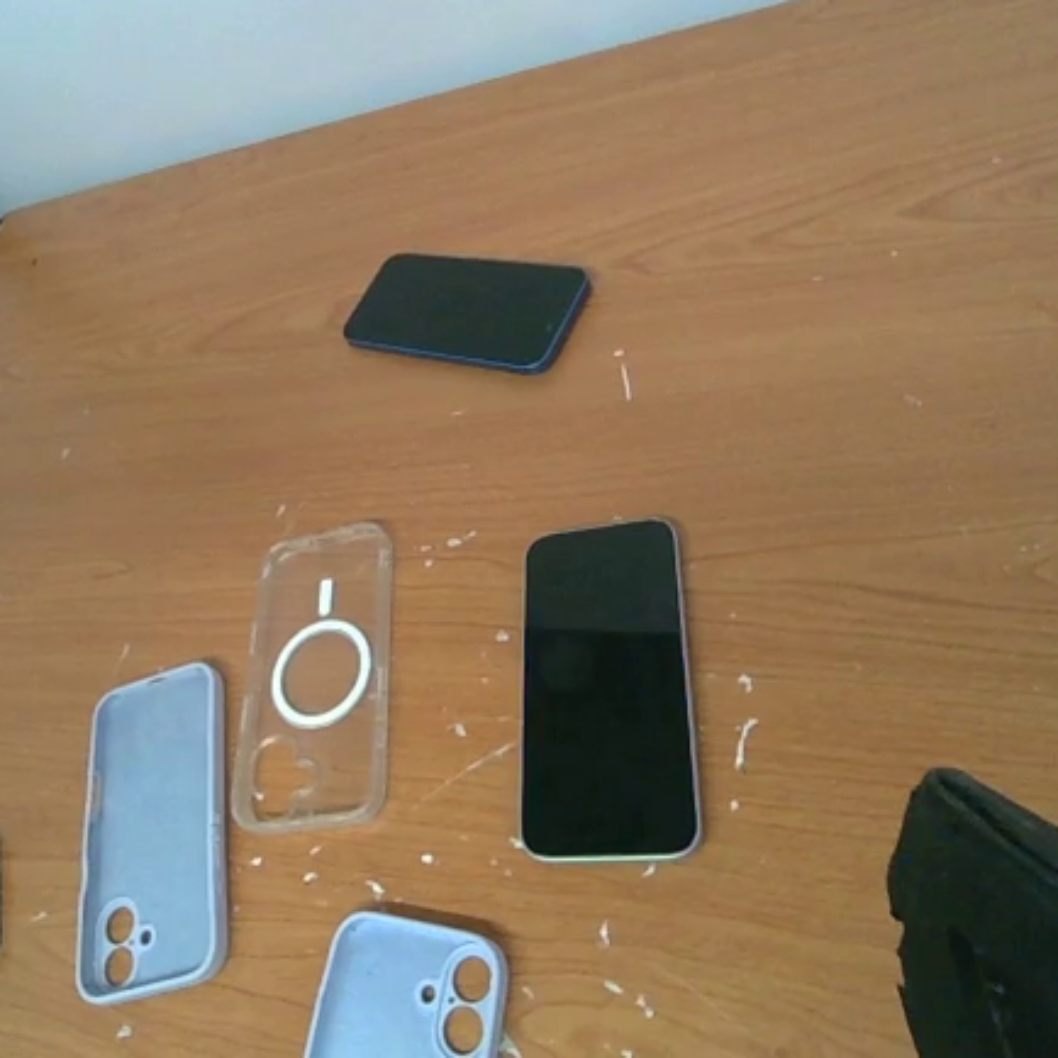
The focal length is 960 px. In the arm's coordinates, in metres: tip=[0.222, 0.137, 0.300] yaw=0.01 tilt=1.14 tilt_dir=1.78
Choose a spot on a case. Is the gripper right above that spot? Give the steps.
Case: pixel (152, 856)
Where the gripper would land: (805, 1026)
Offset right in the picture ≈ -0.283 m
Offset up in the picture ≈ 0.080 m
Picture right, in the arm's axes = (cos(yaw), sin(yaw)) = (cos(0.01), sin(0.01)) = (1.000, 0.010)
Picture up, in the arm's axes = (-sin(yaw), cos(yaw)) = (-0.010, 1.000)
Move = offset right · picture right + offset up · picture up = -0.283 · (1.000, 0.010) + 0.080 · (-0.010, 1.000) = (-0.284, 0.077) m
New position = tip + move = (0.222, 0.137) + (-0.284, 0.077) = (-0.062, 0.214) m
Distance to move = √((-0.284)² + 0.077²) = 0.294 m
Lined up (within 0.02 m)? 0.294 ≥ 0.02, so no
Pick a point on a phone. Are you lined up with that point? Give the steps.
Phone: pixel (608, 764)
Where the gripper would land: (805, 1026)
Offset right in the picture ≈ -0.055 m
Offset up in the picture ≈ 0.093 m
Picture right, in the arm's axes = (cos(yaw), sin(yaw)) = (cos(0.01), sin(0.01)) = (1.000, 0.010)
Picture up, in the arm's axes = (-sin(yaw), cos(yaw)) = (-0.010, 1.000)
Move = offset right · picture right + offset up · picture up = -0.055 · (1.000, 0.010) + 0.093 · (-0.010, 1.000) = (-0.056, 0.092) m
New position = tip + move = (0.222, 0.137) + (-0.056, 0.092) = (0.166, 0.229) m
Distance to move = √((-0.056)² + 0.092²) = 0.108 m
Lined up (within 0.02 m)? 0.108 ≥ 0.02, so no
